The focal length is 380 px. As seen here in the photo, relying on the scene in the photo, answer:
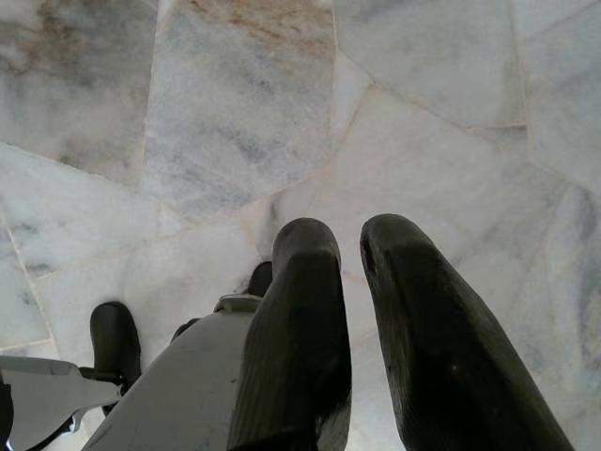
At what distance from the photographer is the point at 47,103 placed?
0.628m

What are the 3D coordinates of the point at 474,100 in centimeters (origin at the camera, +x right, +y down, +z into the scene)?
(29.6, -21.0, 64.2)

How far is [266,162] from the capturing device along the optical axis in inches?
24.88

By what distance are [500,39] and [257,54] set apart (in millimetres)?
418

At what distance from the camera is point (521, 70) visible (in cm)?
64.6

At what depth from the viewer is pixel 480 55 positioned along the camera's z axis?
0.645 m

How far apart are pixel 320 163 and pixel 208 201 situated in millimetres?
198

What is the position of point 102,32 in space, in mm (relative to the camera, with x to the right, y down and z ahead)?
(-335, -322, 632)

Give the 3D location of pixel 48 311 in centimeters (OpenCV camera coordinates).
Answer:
(-41.9, 14.6, 62.3)

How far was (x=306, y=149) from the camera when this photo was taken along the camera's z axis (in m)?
0.633

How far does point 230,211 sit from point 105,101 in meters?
0.280

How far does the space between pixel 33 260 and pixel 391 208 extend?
60.1 centimetres

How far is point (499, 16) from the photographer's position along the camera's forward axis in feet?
2.128

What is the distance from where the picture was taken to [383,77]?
25.12 inches

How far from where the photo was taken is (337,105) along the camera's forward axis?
0.635 metres

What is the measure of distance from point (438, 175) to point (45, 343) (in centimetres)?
71.1

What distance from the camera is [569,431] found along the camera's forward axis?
0.632 meters

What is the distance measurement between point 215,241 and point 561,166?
0.600 metres
